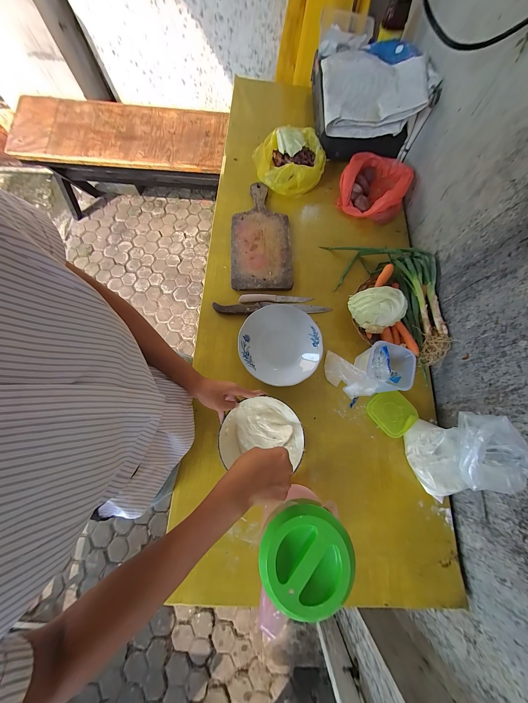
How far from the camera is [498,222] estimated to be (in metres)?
0.433

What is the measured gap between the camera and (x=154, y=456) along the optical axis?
36.6cm

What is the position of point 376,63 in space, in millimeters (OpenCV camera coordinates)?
(329, -846, 653)

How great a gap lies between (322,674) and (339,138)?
200.8 centimetres

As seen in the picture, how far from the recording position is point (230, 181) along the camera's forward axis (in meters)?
0.724

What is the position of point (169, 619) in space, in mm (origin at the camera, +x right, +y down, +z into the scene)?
(-420, 1189, 986)

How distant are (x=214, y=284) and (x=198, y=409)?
0.336 metres

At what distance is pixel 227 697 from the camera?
2.997ft

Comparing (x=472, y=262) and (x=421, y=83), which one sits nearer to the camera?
(x=472, y=262)

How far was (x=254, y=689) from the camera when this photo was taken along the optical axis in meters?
0.922

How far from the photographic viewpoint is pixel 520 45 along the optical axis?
15.74 inches

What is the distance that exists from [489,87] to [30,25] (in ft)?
5.434

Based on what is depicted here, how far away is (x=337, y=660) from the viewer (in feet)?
2.362

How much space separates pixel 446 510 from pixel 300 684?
3.791ft

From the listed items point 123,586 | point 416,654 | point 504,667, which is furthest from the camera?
point 416,654

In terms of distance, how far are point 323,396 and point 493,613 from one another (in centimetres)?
47.8

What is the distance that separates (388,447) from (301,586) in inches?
12.70

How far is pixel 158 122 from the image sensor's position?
1.116 metres

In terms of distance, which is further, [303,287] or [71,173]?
[71,173]

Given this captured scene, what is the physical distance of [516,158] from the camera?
407 millimetres

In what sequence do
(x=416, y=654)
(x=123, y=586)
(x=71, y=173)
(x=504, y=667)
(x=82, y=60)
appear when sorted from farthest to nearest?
1. (x=71, y=173)
2. (x=82, y=60)
3. (x=416, y=654)
4. (x=504, y=667)
5. (x=123, y=586)

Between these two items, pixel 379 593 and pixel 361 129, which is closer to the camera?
pixel 379 593

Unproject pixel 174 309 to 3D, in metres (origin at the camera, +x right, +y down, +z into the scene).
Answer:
(-0.563, -0.265, 1.403)
